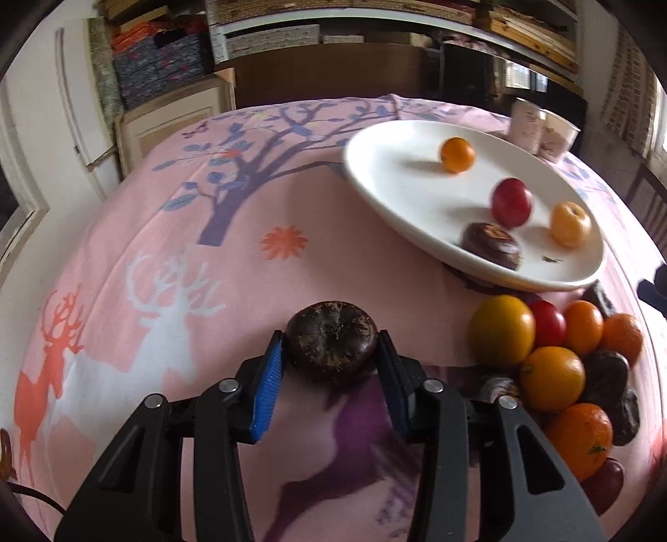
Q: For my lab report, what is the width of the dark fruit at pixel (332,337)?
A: I'd estimate 3.9 centimeters.
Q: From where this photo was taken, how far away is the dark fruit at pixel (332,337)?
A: Maybe 10.4 centimeters.
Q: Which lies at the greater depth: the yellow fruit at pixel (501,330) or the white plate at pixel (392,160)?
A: The white plate sits farther back.
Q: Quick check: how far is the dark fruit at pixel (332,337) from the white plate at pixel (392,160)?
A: Approximately 19.6 centimeters.
